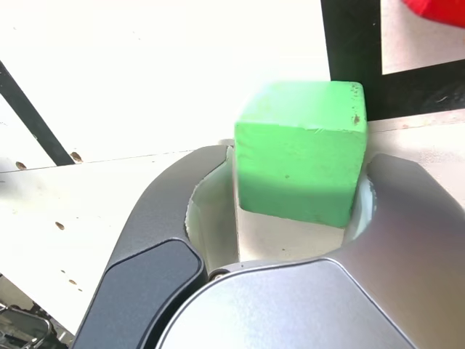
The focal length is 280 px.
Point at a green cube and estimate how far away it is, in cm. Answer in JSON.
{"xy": [301, 131], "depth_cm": 8.5}
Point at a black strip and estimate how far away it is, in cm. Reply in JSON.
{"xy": [47, 137], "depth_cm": 18.7}
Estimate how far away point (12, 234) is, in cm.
30.6
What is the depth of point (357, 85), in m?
0.11
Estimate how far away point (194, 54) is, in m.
0.12
